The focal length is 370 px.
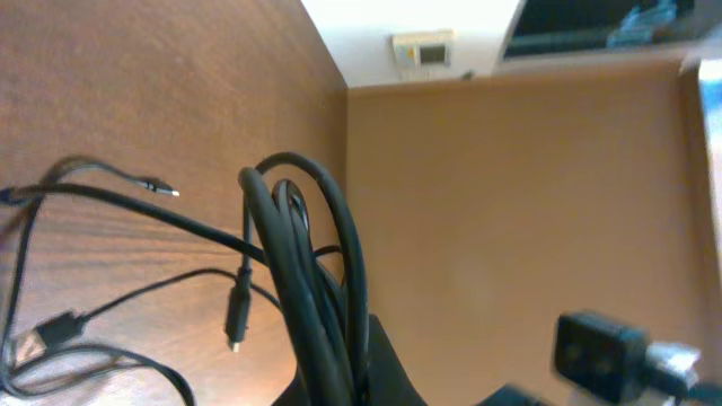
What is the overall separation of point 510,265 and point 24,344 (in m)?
0.838

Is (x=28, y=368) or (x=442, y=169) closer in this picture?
(x=28, y=368)

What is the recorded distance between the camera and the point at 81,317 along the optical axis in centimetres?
22.3

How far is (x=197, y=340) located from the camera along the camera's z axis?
334 mm

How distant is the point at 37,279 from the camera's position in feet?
0.651

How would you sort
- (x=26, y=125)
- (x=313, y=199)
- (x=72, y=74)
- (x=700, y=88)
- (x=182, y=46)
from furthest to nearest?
(x=700, y=88), (x=313, y=199), (x=182, y=46), (x=72, y=74), (x=26, y=125)

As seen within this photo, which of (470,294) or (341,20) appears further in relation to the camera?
(470,294)

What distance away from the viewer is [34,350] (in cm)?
19.7

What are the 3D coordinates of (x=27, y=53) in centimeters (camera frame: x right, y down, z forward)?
(-17.9, -8.1, 19.5)

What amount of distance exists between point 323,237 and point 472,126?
47.2cm

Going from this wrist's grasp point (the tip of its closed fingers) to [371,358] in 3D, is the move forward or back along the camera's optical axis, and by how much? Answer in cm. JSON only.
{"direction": "back", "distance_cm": 2.5}

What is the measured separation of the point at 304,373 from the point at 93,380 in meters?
0.248

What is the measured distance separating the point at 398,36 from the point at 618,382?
685 millimetres

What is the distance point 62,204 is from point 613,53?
3.452ft

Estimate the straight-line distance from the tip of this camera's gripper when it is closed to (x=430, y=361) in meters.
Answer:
0.843

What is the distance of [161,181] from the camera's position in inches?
11.50

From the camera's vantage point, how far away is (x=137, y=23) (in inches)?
10.54

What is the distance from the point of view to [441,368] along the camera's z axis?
0.844 meters

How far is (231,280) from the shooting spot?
0.394 meters

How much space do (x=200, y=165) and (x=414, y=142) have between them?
2.178 feet

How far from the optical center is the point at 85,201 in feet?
0.742

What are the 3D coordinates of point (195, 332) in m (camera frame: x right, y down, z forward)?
(-0.152, 0.117, 0.333)

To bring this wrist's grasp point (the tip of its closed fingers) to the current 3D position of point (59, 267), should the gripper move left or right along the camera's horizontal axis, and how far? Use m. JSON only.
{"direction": "left", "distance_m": 0.174}

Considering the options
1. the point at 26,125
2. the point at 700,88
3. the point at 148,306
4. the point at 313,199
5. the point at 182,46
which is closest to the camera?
the point at 26,125

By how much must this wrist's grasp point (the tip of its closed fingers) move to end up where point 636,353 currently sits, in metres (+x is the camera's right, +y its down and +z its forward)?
(0.153, 0.049, 0.105)

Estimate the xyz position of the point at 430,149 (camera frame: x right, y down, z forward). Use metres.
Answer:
(0.172, -0.136, 0.919)
